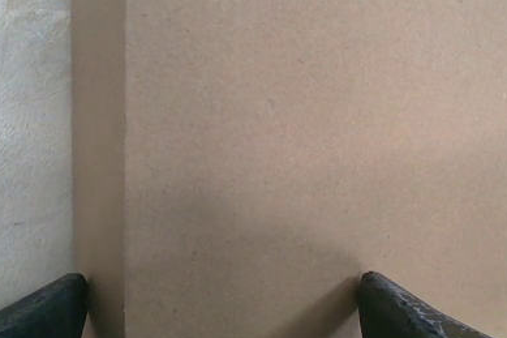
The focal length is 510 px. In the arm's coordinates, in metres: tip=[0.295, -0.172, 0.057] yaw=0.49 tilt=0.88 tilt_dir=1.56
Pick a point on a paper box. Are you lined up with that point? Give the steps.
Paper box: at (326, 76)
Going straight down, the gripper lands at: (222, 286)
Error right in the picture ≈ 0.021 m
Error up in the picture ≈ 0.059 m
Picture right, in the arm's axes = (cos(yaw), sin(yaw)) = (cos(0.49), sin(0.49)) = (0.882, 0.471)
Picture up, in the arm's axes = (-sin(yaw), cos(yaw)) = (-0.471, 0.882)
Move = error right × picture right + error up × picture up = 0.021 × (0.882, 0.471) + 0.059 × (-0.471, 0.882) = (-0.009, 0.062) m
New position = tip + move = (0.295, -0.172) + (-0.009, 0.062) = (0.286, -0.110) m
Length of the move = √((-0.009)² + 0.062²) = 0.063 m
Lined up (within 0.02 m)? 0.063 ≥ 0.02, so no
